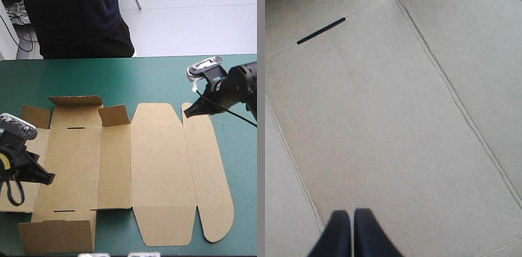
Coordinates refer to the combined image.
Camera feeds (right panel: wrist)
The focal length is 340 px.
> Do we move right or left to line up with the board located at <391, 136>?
Right!
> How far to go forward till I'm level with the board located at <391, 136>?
Still 222 mm.
